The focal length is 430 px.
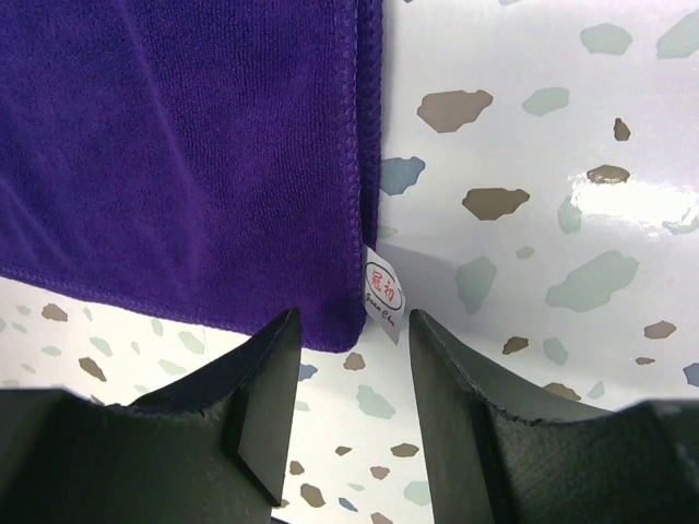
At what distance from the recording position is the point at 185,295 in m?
0.188

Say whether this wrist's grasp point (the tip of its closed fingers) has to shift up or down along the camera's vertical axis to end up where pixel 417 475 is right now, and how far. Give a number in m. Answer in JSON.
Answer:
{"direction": "down", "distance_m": 0.079}

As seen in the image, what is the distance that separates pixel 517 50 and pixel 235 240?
11.3cm

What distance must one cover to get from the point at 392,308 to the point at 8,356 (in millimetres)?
279

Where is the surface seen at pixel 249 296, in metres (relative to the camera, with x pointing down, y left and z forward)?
(0.011, 0.044, 0.176)

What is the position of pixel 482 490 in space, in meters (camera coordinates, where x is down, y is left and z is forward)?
(0.034, -0.019, 0.065)

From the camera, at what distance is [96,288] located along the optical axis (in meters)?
0.204

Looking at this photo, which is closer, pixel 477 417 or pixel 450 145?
pixel 477 417

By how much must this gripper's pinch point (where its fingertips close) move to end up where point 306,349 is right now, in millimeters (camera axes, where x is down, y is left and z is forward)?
(17, 21, 38)

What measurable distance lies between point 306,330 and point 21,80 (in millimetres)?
149

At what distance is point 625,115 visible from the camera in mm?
112

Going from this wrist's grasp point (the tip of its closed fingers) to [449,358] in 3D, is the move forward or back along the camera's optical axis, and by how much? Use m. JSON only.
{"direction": "back", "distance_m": 0.052}

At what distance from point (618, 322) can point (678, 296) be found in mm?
18

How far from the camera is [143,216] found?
0.176 m

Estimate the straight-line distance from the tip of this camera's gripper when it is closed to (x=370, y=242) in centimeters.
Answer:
2.8

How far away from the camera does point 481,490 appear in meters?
0.065

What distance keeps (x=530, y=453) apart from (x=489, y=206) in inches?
3.80

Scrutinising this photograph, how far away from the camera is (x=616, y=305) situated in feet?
0.443

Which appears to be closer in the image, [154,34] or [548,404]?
[548,404]

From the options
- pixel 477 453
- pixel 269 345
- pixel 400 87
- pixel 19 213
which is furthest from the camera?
pixel 19 213

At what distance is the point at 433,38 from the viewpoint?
119 mm

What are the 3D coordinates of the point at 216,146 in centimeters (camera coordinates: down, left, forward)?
(-4.3, 4.9, 15.0)

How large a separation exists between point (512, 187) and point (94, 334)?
0.227 meters

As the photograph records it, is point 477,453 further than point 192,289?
No

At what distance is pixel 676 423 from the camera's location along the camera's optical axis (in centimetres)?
3.2

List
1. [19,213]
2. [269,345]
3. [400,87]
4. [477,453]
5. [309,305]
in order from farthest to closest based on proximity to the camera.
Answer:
[19,213], [309,305], [400,87], [269,345], [477,453]

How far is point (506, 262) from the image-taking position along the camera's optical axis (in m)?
0.141
